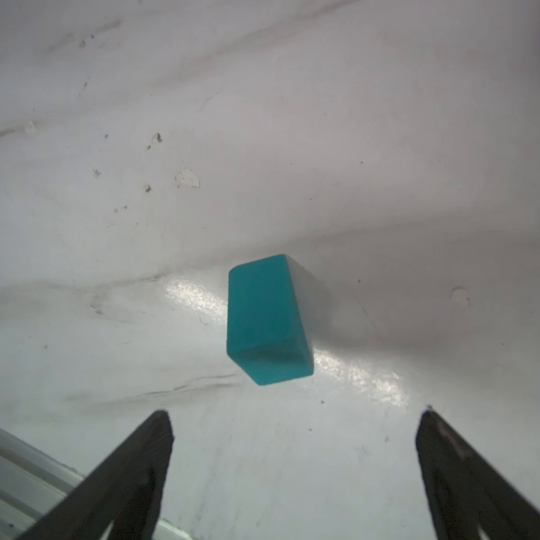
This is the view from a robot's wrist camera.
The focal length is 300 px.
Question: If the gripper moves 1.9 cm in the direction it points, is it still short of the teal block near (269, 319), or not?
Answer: Yes

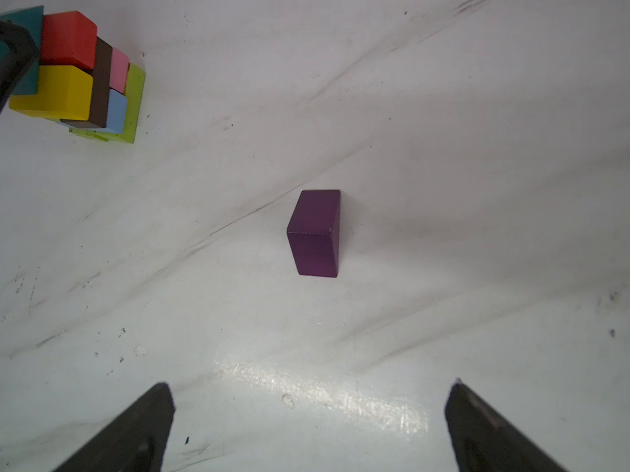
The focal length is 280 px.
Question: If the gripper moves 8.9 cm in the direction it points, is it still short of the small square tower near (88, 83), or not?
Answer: Yes

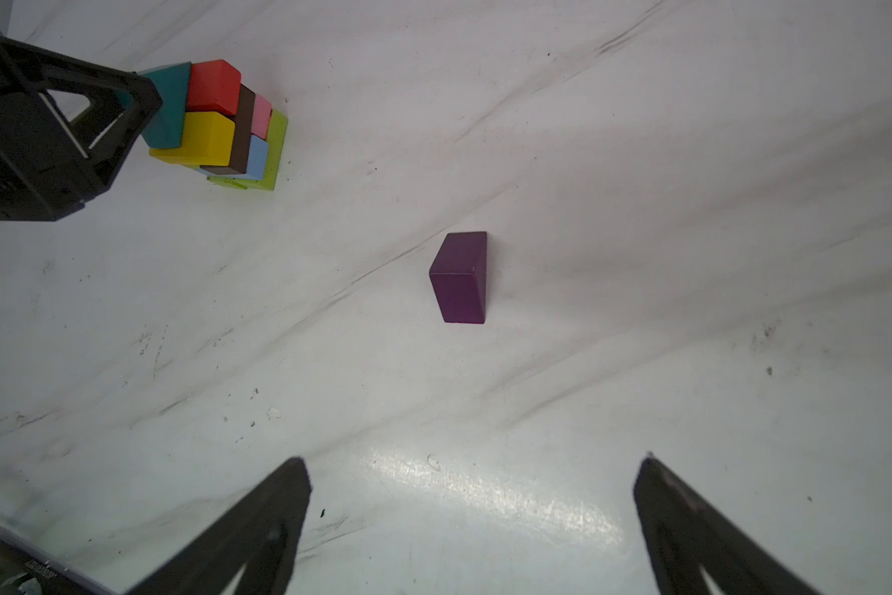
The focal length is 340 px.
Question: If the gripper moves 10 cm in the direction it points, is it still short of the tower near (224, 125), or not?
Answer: Yes

